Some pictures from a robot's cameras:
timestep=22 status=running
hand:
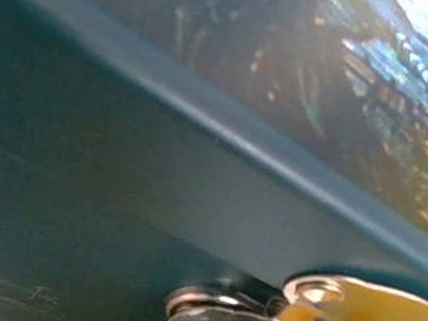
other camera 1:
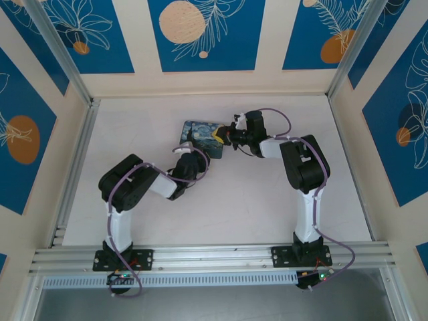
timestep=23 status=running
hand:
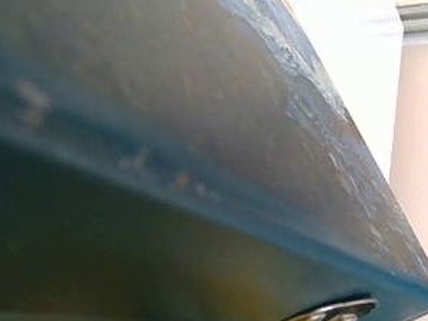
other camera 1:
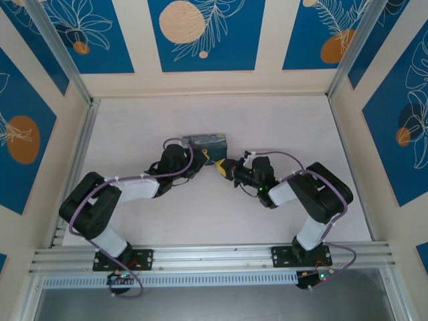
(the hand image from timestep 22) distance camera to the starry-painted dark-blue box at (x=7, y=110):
42 millimetres
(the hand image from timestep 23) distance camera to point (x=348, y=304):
99 millimetres
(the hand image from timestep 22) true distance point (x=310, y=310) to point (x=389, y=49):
31 millimetres
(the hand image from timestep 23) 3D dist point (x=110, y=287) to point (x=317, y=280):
34 millimetres
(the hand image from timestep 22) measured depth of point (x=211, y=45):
44 millimetres
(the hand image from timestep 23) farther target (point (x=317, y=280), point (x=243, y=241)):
point (x=317, y=280)
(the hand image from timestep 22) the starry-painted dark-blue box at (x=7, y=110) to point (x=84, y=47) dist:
9 millimetres
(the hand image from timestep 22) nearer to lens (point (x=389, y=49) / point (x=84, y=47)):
point (x=84, y=47)
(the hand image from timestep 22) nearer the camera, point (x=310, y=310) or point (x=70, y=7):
point (x=70, y=7)
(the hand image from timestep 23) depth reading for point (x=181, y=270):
62 millimetres
